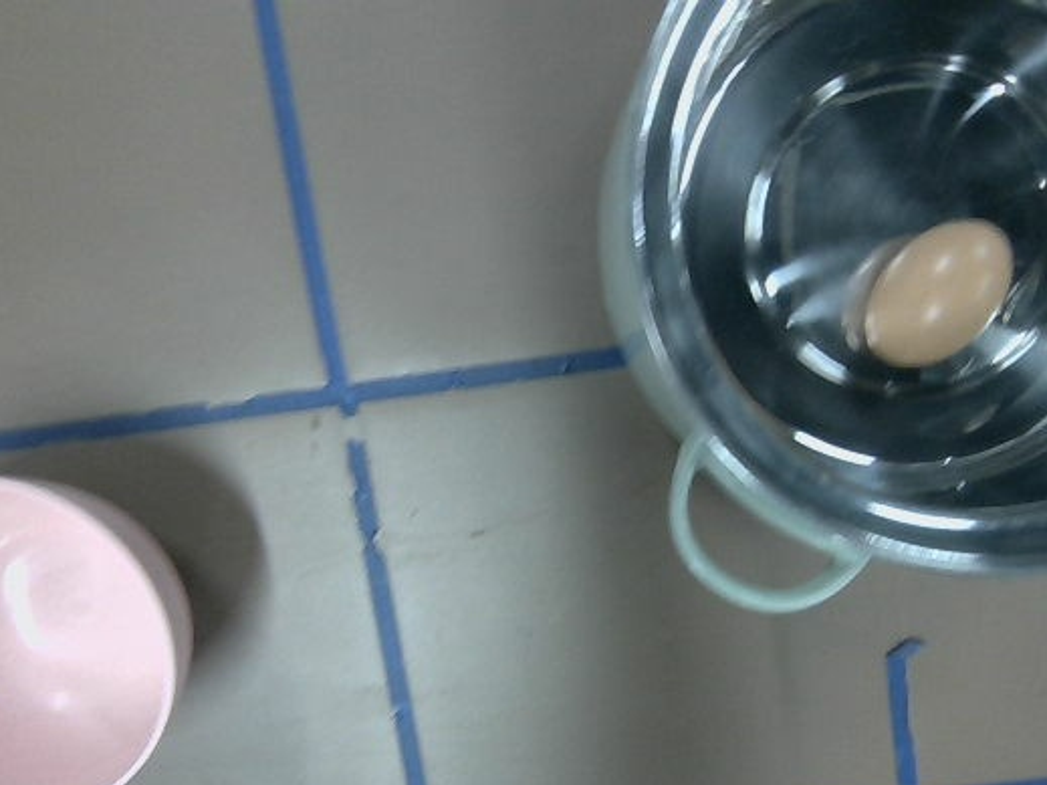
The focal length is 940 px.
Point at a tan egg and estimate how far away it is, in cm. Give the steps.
Position in the image: (939, 291)
Opposite edges: (889, 261), (986, 325)
Size in pixels = √((986 − 889)² + (325 − 261)²) = 116 px
Actual size ≈ 4.5 cm
Depth = focal length × actual size ÷ size in pixels = 940 × 4.5 ÷ 116 = 36.5 cm
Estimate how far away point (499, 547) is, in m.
0.439
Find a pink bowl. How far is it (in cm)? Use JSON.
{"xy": [55, 630], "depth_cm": 43.8}
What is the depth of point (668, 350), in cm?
29.3
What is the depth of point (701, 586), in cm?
44.1
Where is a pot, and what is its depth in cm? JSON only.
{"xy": [799, 136], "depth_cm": 36.6}
